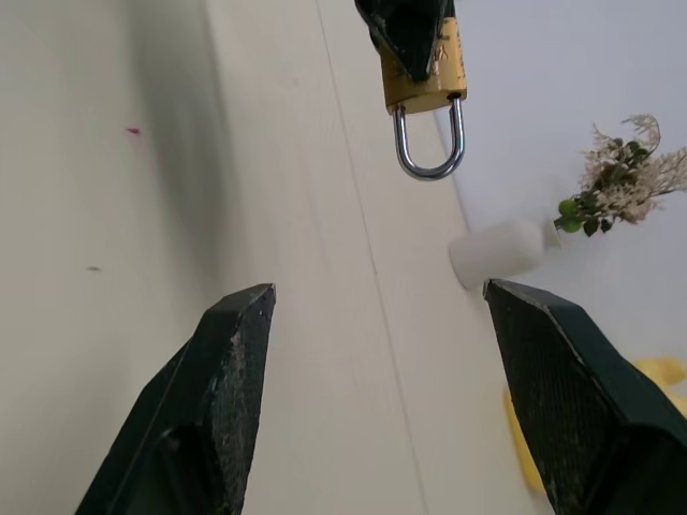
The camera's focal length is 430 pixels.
Operator: How much extra distance from the camera does the spot at <256, 84> have compared with the spot at <598, 444>? Reply in plain English.
Robot: Approximately 23.3cm.
Operator: Checking: how far is the spot at <206, 17> from my camera right now? Reply in plain English.
Robot: Approximately 26.7cm.
Operator: distance from camera to the spot at <218, 208>? Reply in plain English.
Robot: Close to 21.8cm.
